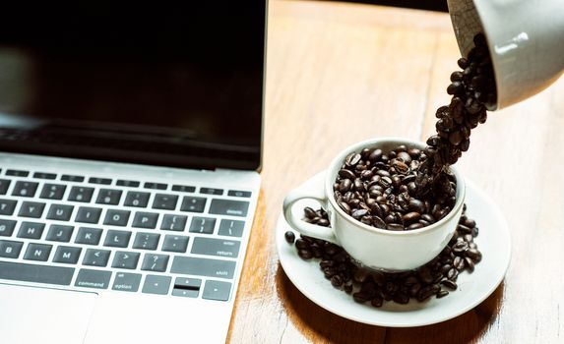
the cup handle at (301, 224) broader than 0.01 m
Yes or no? yes
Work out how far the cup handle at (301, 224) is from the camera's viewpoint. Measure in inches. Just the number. 28.1
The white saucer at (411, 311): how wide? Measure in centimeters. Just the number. 13.5
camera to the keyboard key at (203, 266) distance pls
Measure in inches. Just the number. 28.4
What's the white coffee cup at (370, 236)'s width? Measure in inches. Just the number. 3.2
